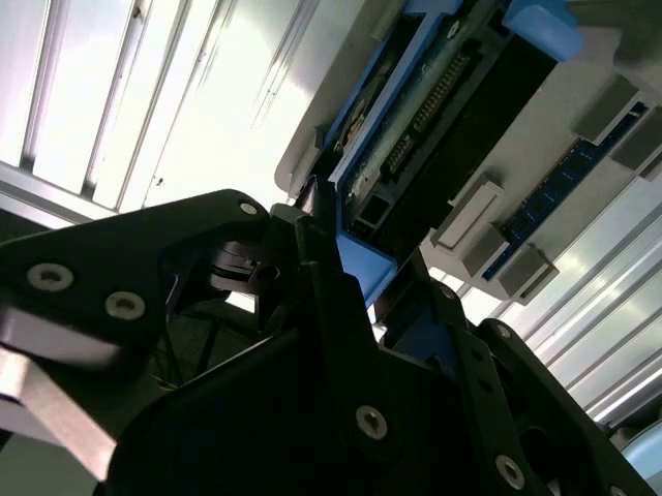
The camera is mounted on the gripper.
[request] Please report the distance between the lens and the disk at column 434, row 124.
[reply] 0.110 m
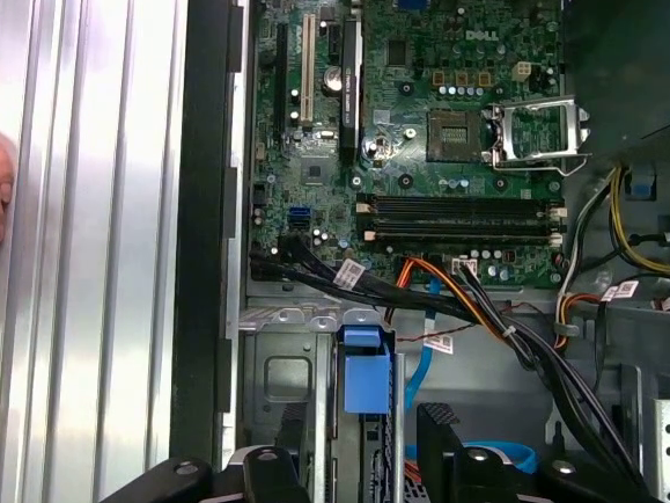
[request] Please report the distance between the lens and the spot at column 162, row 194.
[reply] 0.382 m
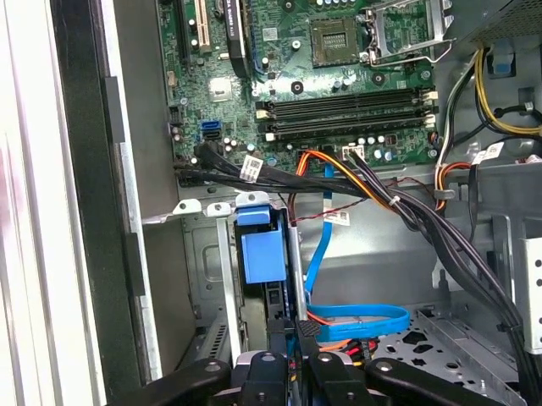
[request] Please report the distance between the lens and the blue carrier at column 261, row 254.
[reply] 0.178 m
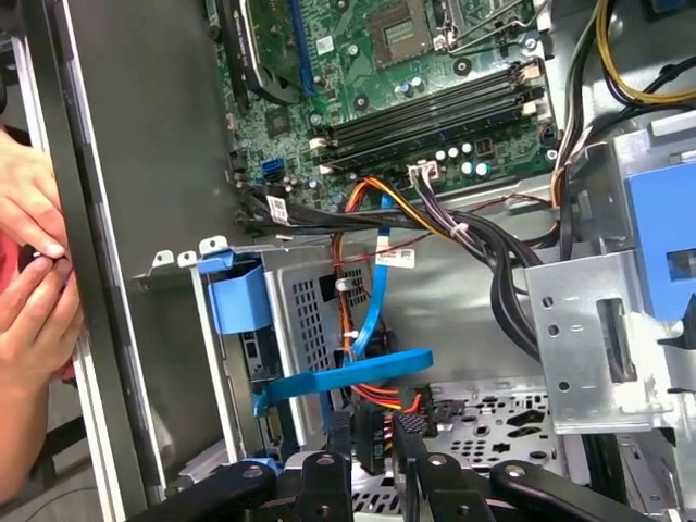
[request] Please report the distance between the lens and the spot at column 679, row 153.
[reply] 0.133 m
